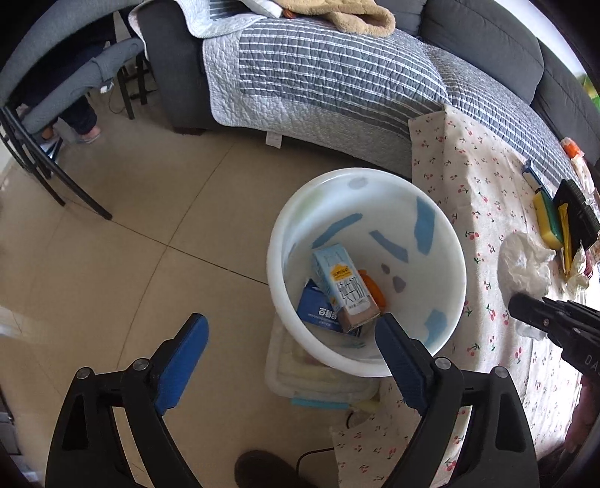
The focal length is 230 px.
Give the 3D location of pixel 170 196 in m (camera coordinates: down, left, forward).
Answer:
(-0.155, 0.340, 0.558)

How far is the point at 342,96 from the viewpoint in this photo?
0.385 m

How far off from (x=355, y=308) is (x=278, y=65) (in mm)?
476

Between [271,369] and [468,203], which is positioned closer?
[468,203]

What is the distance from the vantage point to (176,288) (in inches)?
18.25

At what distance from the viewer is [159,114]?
728 millimetres

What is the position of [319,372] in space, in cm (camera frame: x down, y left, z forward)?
(17.4, -3.8, 30.4)

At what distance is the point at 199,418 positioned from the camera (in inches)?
14.11

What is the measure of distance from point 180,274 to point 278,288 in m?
0.402

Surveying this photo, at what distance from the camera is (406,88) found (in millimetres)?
316

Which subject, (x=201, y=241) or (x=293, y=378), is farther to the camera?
(x=201, y=241)

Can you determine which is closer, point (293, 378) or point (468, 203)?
point (468, 203)

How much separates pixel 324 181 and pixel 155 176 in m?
0.621

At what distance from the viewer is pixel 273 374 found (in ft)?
0.975

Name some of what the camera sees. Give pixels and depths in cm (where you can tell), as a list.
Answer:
- blue milk carton [347,287]: 29.2 cm
- cherry-print table [484,176]: 23.0 cm
- striped grey quilt [323,75]: 35.7 cm
- blue packet [313,308]: 31.1 cm
- clear box [319,379]
- white plastic bin [456,259]: 18.2 cm

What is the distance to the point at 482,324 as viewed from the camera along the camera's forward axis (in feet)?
0.500

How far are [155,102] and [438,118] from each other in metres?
1.142

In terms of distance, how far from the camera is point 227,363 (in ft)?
1.350
